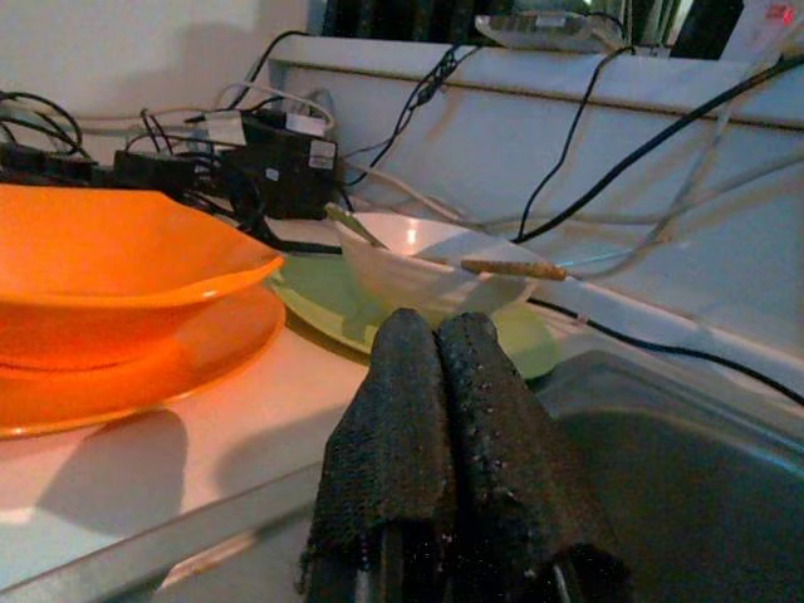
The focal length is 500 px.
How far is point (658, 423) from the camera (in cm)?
31.9
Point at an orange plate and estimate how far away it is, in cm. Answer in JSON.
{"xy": [219, 339], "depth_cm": 27.5}
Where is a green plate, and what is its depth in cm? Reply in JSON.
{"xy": [317, 288], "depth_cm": 38.5}
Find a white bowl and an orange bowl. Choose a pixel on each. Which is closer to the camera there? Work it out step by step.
White bowl: pixel (403, 282), depth ≈ 30.7 cm
Orange bowl: pixel (73, 319), depth ≈ 18.2 cm
Depths: 18.2 < 30.7
Closer to the camera: orange bowl
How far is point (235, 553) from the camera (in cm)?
15.8
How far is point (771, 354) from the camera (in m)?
0.372
